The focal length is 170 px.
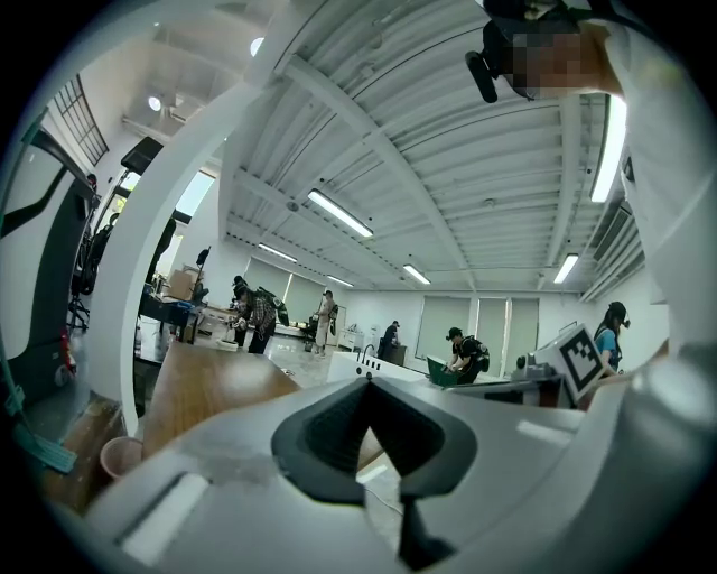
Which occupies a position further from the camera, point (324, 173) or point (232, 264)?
point (232, 264)

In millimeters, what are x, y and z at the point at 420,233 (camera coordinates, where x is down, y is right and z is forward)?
(-1016, 1031, 2869)

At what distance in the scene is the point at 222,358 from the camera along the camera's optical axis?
722 millimetres

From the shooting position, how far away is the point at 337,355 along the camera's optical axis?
8.778ft

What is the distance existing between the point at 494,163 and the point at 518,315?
388.7cm

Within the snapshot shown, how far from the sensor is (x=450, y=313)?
14.670 feet

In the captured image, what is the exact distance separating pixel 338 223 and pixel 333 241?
0.82 meters

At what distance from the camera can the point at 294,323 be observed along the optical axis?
16.174ft

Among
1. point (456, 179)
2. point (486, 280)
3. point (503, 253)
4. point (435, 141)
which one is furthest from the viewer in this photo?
point (486, 280)

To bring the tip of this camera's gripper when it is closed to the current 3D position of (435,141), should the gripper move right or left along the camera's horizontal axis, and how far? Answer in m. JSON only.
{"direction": "right", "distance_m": 0.703}

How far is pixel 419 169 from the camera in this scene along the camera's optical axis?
166.3 cm

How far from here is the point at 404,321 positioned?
194.21 inches

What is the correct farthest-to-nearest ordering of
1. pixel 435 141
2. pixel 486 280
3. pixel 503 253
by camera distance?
pixel 486 280
pixel 503 253
pixel 435 141

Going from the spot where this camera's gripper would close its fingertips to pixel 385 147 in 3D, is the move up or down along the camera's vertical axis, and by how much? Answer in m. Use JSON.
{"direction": "up", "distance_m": 1.427}

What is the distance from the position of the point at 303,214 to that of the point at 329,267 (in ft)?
8.15

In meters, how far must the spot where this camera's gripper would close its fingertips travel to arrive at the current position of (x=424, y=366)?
5.04

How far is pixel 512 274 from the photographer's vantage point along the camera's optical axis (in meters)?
3.19

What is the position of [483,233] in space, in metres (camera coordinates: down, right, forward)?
(-0.934, 1.978, 2.376)

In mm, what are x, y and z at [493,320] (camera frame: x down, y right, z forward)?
(778, 3409, 3771)

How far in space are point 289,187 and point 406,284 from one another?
376.5 centimetres

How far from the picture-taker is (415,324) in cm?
478.0

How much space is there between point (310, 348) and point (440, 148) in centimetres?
495.9

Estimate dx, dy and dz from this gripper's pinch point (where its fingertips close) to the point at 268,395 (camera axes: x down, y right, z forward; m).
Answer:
(0.359, -0.380, 0.444)

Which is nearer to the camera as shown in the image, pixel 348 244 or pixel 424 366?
pixel 348 244

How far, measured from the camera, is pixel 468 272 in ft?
11.23

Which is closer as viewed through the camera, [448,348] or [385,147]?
[385,147]

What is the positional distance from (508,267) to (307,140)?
4270 mm
